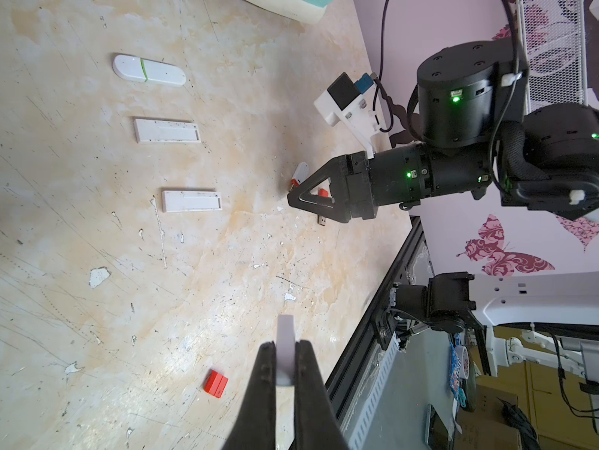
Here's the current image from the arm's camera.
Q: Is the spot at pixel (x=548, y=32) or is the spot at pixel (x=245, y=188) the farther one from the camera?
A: The spot at pixel (x=548, y=32), it's more distant.
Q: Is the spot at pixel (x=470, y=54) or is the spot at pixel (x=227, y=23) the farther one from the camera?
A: The spot at pixel (x=227, y=23), it's more distant.
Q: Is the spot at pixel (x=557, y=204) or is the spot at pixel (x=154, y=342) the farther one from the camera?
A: The spot at pixel (x=557, y=204), it's more distant.
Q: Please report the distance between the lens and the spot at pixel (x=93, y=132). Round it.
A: Somewhere near 17 cm.
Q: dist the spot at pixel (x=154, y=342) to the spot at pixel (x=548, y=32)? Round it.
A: The distance is about 77 cm.
